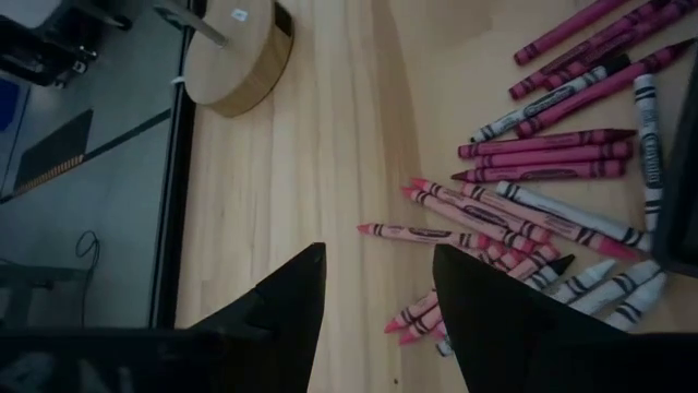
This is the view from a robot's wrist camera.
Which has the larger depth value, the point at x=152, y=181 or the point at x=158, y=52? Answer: The point at x=158, y=52.
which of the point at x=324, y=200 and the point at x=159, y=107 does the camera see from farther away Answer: The point at x=159, y=107.
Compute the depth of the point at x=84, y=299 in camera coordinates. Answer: 2.26 m.
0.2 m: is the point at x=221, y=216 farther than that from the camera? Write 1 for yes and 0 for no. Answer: 1
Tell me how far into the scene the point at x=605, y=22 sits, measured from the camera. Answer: 0.21 m.
